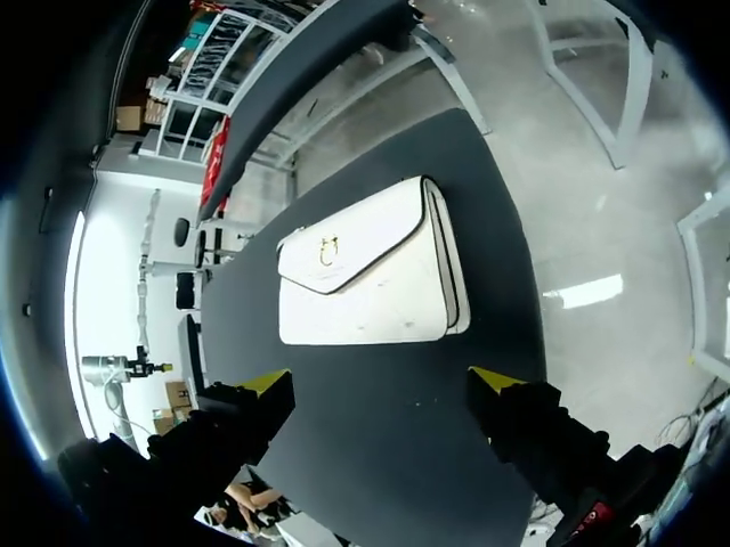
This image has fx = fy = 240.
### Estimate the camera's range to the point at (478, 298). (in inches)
7.7 inches.

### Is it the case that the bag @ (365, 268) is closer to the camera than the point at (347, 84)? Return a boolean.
True

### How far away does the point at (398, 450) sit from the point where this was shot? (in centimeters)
23.4 centimeters.

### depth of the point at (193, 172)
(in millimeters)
2606 millimeters.

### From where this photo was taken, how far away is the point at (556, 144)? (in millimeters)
682 millimeters.

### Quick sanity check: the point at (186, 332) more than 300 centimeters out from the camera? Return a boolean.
False

